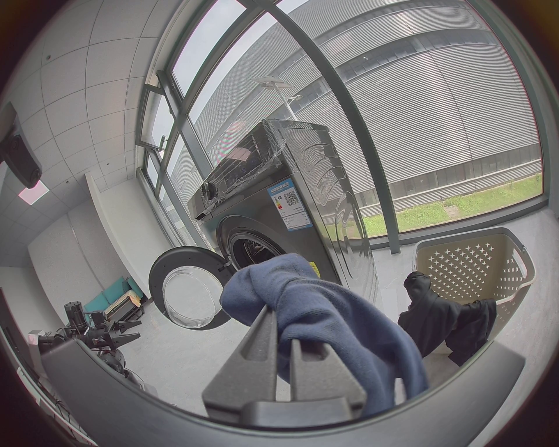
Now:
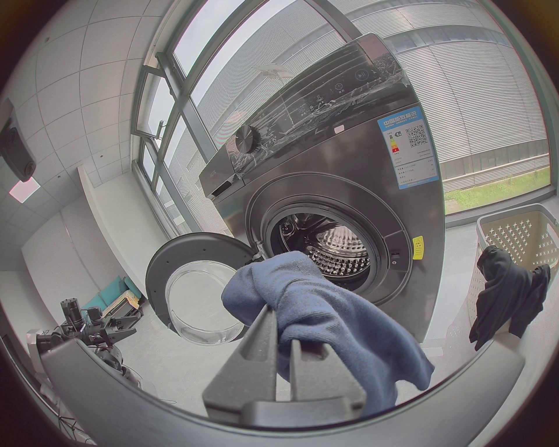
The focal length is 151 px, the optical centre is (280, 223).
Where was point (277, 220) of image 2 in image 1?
[234, 241]
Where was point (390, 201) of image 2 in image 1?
[286, 237]
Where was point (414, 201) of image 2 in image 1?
[300, 239]
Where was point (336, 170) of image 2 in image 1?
[254, 216]
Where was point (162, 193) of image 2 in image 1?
[164, 199]
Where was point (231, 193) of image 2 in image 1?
[206, 220]
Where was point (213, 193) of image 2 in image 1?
[196, 218]
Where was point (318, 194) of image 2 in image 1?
[251, 228]
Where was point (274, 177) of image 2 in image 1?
[227, 215]
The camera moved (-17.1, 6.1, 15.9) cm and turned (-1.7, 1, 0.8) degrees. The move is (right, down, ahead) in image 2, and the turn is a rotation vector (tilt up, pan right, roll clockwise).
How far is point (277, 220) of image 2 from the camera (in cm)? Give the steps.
Same point in image 1: (234, 241)
Lens distortion: small
Without the rotation = (234, 241) rotated by (1.7, -1, -0.8) degrees = (231, 237)
Disparity in x = 231 − 277 = -46 px
Pixels from centre = 231 − 280 = -49 px
Depth = (focal length × move right − pixels from centre × move ahead) ÷ disparity = (151 × (-17.1) − (-49) × 15.9) ÷ (-46) = (-2582.1 − (-779.1)) ÷ (-46) = -1803 ÷ (-46) = 39.2 cm
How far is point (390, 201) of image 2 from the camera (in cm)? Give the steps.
Same point in image 1: (286, 237)
Lens distortion: too large to triangulate
Estimated depth ≈ 21.4 cm
